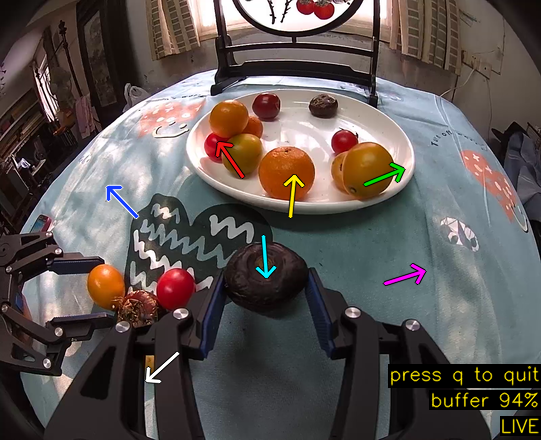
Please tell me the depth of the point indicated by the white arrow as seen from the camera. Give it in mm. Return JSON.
{"result_mm": 96}
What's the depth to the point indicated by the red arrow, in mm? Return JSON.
{"result_mm": 198}
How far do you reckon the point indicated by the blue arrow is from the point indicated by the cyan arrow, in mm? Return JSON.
{"result_mm": 270}
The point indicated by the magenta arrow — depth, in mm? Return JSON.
{"result_mm": 127}
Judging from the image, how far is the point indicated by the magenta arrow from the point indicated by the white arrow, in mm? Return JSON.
{"result_mm": 223}
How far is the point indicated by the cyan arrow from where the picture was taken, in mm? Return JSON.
{"result_mm": 106}
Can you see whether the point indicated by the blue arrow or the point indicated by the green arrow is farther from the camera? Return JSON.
{"result": "point indicated by the blue arrow"}
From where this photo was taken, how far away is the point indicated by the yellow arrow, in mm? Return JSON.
{"result_mm": 151}
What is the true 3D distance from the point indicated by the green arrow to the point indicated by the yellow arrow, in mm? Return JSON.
{"result_mm": 111}
